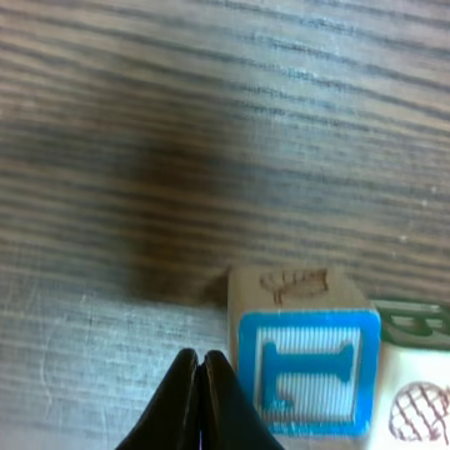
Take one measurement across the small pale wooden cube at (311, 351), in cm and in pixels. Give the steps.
Physical size ≈ 3.1 cm
Edges: (230, 350), (378, 352)
Size in the image = sqrt((378 - 230)^2 + (352 - 350)^2) = 148 px
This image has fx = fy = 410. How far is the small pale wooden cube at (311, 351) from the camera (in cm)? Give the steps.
Depth = focal length * physical size / size in the image = 410 * 3.1 / 148 = 8.6 cm
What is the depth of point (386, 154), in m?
0.106
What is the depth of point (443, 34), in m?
0.099
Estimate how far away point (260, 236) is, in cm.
11.1
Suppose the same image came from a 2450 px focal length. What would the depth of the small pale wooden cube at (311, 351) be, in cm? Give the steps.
Depth = focal length * physical size / size in the image = 2450 * 3.1 / 148 = 51.3 cm
